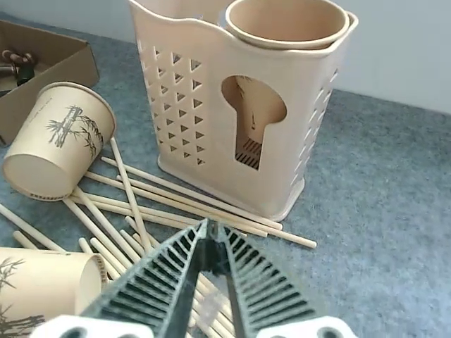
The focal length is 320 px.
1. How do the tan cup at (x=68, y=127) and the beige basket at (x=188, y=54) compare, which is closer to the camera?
the beige basket
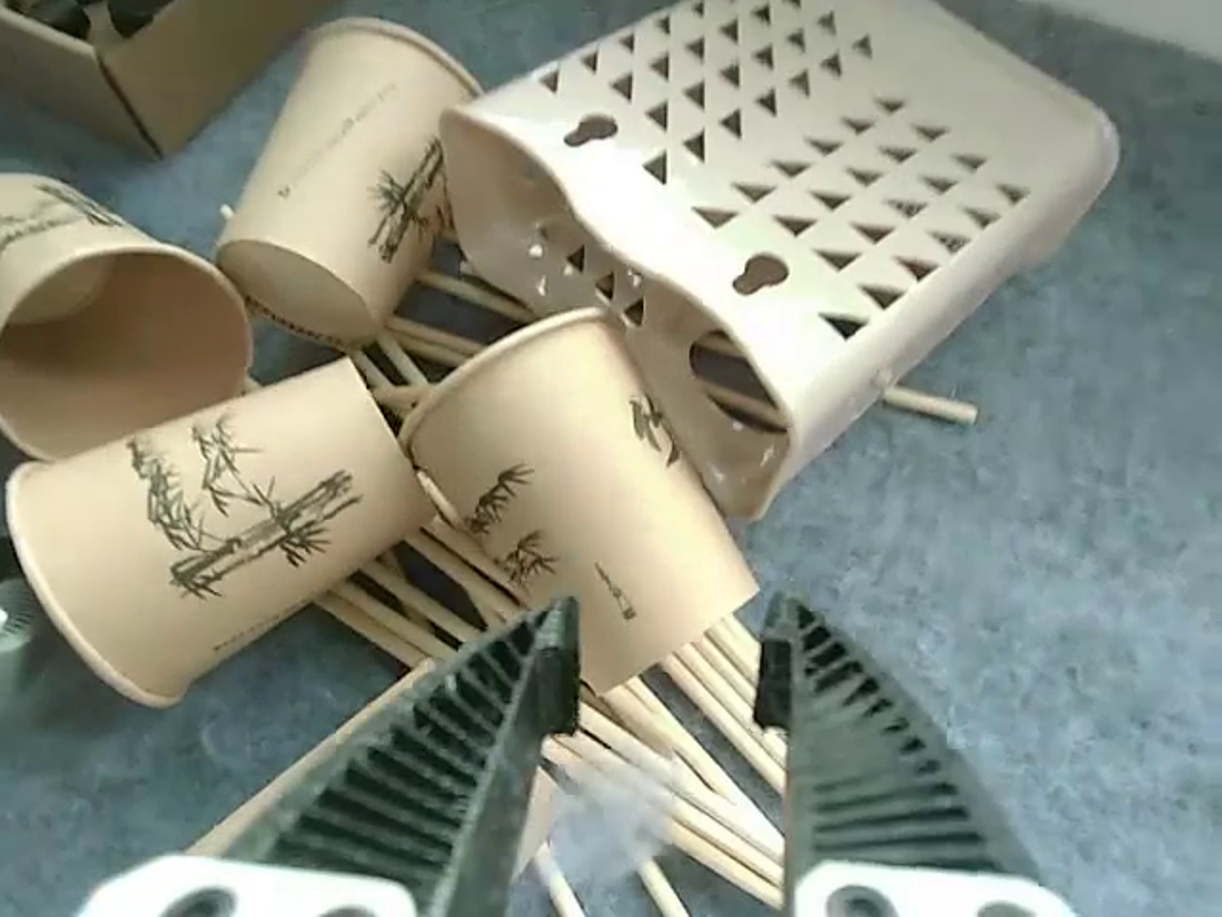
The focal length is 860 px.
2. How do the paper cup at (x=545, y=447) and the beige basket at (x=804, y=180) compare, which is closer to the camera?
the paper cup
